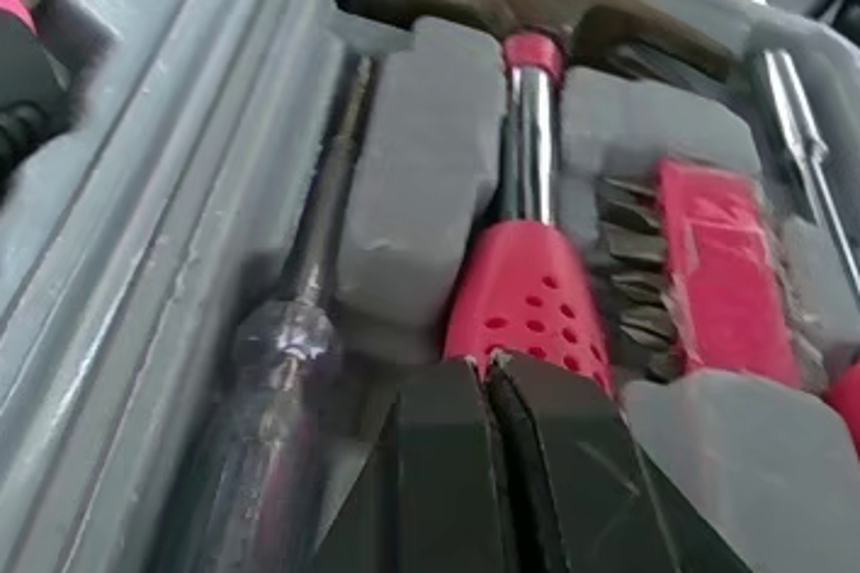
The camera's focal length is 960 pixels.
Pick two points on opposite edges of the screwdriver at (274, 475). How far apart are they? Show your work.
Actual size ≈ 1.4 cm
Opposite edges: (197, 455), (322, 488)
Apparent size = sqrt((322 - 197)^2 + (488 - 455)^2) = 129 px
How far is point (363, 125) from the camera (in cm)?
14.3
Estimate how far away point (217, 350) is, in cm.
10.8
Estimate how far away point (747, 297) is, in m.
0.135
